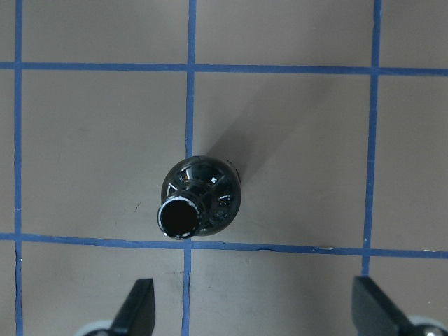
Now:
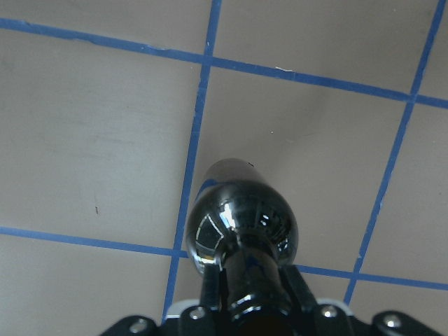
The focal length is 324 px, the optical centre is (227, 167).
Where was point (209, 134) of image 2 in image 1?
hidden
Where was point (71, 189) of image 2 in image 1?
out of view
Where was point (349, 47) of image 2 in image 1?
out of view
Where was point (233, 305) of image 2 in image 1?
moved
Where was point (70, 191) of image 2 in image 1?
out of view
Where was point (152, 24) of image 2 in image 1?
[319, 231]
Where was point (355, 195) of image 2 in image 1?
out of view
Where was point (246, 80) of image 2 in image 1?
[400, 263]
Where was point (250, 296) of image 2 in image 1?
out of view
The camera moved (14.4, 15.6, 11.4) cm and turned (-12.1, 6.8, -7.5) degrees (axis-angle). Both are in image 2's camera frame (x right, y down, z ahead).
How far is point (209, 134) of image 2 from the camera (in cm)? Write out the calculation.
Same point in image 1: hidden, so can't triangulate
Depth by eye ≈ 37.6 cm
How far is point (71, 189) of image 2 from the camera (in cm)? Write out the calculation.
Same point in image 1: out of view, so can't triangulate
Depth by eye ≈ 38.5 cm
